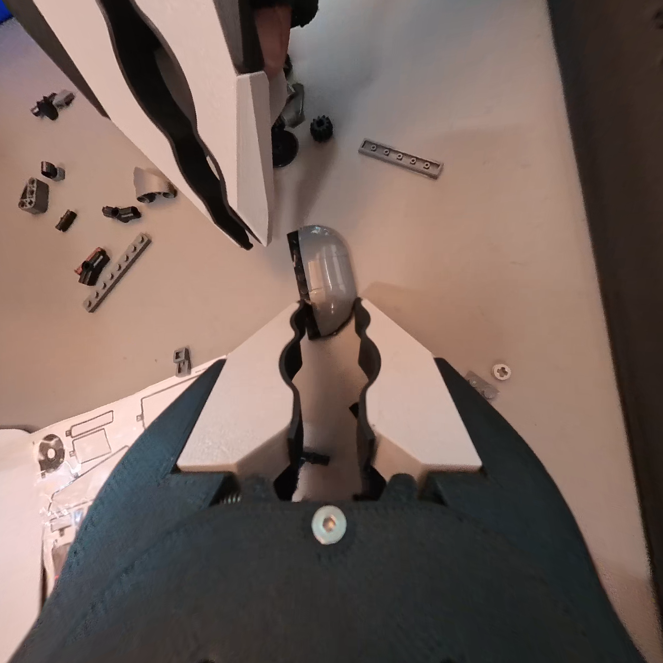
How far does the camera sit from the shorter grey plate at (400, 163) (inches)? approx. 6.1 inches
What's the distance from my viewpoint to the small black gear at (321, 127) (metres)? approx. 0.160 metres
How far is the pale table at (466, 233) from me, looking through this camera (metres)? approx. 0.147 metres
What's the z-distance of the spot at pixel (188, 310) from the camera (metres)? approx. 0.175 metres
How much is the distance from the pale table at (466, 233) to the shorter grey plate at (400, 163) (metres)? approx. 0.054 metres
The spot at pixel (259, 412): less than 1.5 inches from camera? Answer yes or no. no
